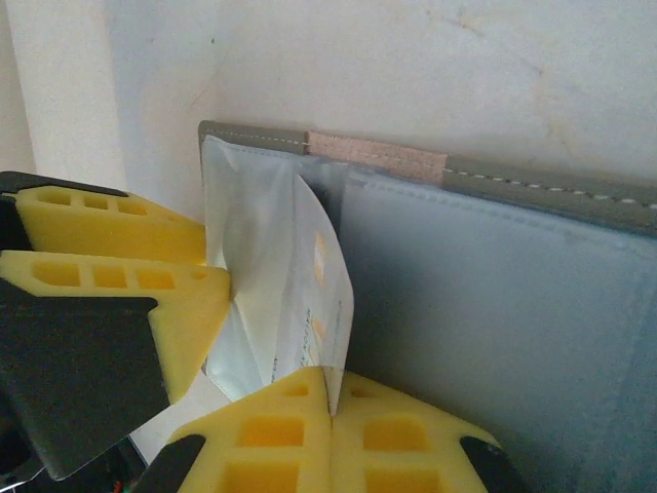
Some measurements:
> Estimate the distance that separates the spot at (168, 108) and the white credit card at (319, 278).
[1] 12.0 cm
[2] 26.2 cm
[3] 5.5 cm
1
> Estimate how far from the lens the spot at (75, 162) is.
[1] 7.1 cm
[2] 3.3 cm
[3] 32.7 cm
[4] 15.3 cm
3
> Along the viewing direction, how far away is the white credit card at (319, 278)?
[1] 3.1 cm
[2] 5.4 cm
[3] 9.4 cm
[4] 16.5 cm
3
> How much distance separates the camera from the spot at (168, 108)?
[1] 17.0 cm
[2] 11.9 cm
1
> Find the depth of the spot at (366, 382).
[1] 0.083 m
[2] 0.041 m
1
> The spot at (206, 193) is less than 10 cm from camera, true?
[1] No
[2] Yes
1
